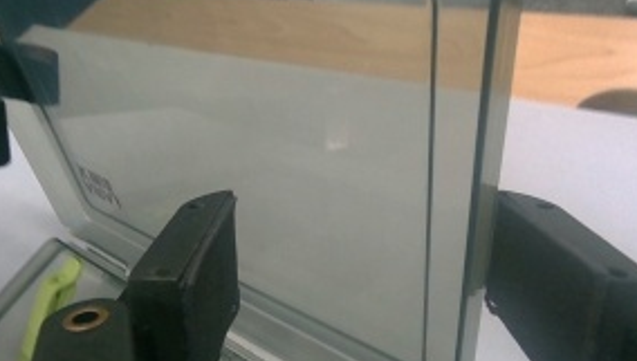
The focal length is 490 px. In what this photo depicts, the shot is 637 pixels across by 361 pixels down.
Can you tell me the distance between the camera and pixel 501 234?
8.9 centimetres

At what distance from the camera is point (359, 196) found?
104 mm

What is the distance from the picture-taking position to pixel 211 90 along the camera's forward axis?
128 mm

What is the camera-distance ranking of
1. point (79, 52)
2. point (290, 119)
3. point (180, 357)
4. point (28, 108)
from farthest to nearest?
point (28, 108), point (79, 52), point (290, 119), point (180, 357)

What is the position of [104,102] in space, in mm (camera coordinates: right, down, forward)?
(-75, -27, 173)

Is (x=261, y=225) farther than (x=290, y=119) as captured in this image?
Yes

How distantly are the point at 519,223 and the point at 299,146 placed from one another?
0.166 feet

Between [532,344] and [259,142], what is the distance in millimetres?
77

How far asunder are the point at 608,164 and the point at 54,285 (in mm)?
254

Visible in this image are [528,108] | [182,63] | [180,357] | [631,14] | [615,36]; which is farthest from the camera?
[631,14]

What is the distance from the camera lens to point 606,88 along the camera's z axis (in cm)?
26.7

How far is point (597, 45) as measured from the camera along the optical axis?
0.29 metres

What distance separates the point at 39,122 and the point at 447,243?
0.18m

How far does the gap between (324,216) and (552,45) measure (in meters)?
0.25

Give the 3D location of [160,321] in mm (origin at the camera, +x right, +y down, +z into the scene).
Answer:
(-21, 19, 63)

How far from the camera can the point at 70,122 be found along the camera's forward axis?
0.628ft

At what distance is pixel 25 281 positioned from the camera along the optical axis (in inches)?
8.70

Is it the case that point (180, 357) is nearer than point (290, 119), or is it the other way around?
point (180, 357)

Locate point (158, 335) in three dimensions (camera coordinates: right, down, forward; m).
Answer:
(-0.021, 0.020, 0.063)

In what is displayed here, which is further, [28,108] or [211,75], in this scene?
[28,108]

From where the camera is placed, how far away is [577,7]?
125.4 cm

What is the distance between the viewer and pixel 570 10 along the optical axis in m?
1.26
